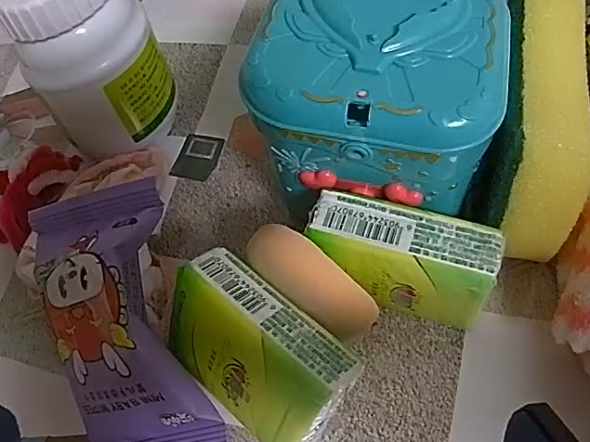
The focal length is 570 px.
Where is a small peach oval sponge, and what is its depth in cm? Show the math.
Location: (280, 253)
Opposite edges: (256, 231), (366, 330)
Span in pixels = √((366 − 256)² + (330 − 231)²) = 148 px
Physical span ≈ 4.8 cm
Distance from the camera = focal length × physical span ÷ span in pixels = 570 × 4.8 ÷ 148 = 18.5 cm
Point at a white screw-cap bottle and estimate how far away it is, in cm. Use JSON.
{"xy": [88, 52], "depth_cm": 20.3}
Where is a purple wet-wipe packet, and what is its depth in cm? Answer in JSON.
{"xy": [140, 404], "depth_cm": 17.6}
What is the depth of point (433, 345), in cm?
20.4
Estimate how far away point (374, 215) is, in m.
0.180
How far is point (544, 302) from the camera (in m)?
0.202
